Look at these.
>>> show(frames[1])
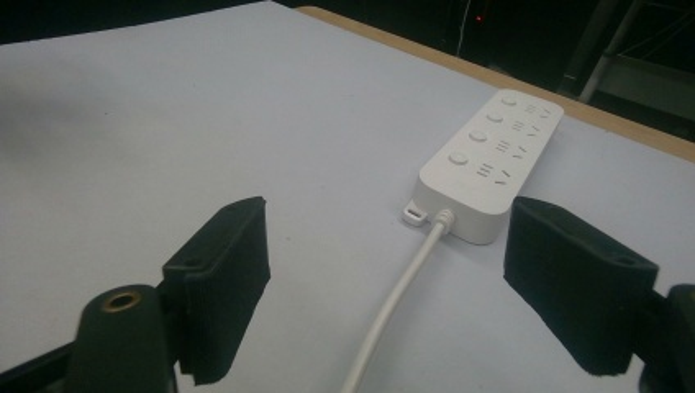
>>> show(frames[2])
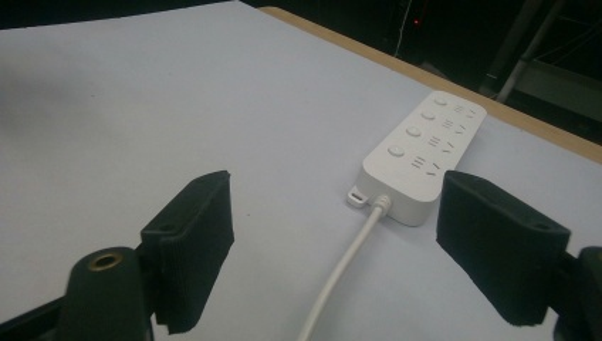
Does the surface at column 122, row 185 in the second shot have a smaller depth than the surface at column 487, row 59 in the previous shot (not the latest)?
Yes
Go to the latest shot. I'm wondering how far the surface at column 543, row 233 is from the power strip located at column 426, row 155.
22.3 centimeters
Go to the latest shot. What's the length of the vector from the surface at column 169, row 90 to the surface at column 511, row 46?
171.3 centimeters
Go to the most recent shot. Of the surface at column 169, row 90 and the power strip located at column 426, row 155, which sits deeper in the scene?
The surface at column 169, row 90
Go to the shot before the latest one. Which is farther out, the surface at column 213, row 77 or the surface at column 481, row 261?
The surface at column 213, row 77
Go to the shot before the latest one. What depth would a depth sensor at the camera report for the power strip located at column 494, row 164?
27.1 centimeters
